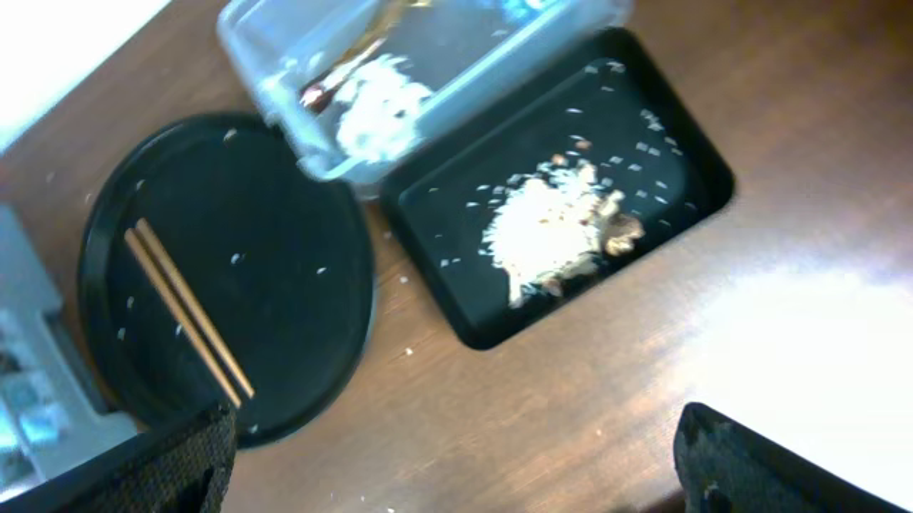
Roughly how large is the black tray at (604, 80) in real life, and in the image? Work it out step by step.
True span ≈ 27.8 cm
Edges: (420, 269), (682, 107)
Apparent span = √((682 - 420)² + (269 - 107)²) = 308 px
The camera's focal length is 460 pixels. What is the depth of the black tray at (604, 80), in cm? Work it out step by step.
Distance from the camera = focal length × true span / apparent span = 460 × 27.8 / 308 = 41.5 cm
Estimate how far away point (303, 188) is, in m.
0.490
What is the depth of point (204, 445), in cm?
8.4
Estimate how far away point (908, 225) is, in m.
0.382
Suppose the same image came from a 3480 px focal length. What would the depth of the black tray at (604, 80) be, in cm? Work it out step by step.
Distance from the camera = focal length × true span / apparent span = 3480 × 27.8 / 308 = 314.1 cm
